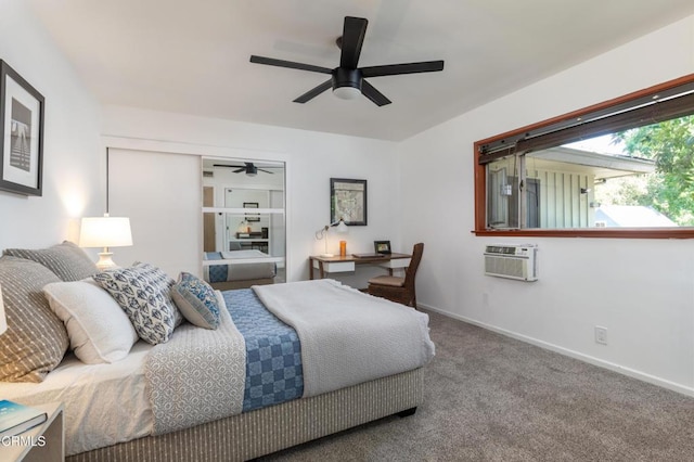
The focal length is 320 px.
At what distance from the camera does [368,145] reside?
15.9 ft

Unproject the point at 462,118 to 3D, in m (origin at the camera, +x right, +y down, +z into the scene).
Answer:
(1.36, -1.32, 3.82)

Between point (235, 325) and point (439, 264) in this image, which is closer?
point (235, 325)

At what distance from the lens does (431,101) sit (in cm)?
340

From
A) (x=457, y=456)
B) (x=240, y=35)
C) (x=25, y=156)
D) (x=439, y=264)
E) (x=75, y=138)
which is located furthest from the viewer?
(x=439, y=264)

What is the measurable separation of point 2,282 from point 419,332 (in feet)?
6.20

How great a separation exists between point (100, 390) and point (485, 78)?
338 centimetres

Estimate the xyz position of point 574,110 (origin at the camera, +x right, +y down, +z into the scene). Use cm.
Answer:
(190, -101, 272)

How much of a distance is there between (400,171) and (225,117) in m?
2.60

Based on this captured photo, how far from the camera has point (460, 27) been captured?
2.18m

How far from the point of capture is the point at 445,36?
2.28m

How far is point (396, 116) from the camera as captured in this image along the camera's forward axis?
386 centimetres

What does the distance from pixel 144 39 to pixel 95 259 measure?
7.27ft

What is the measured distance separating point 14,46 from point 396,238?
4326 millimetres

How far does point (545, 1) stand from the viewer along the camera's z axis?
1930mm

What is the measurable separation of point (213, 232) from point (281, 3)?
8.97 feet

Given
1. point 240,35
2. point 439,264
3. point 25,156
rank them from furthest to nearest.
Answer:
1. point 439,264
2. point 240,35
3. point 25,156

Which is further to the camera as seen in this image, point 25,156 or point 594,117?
point 594,117

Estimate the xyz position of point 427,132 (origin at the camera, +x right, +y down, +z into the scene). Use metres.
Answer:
(1.09, -1.33, 4.40)

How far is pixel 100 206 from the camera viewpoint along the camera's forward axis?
3393 mm

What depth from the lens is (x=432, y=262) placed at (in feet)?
14.2

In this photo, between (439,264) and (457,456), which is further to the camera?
(439,264)

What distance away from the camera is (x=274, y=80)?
291 centimetres
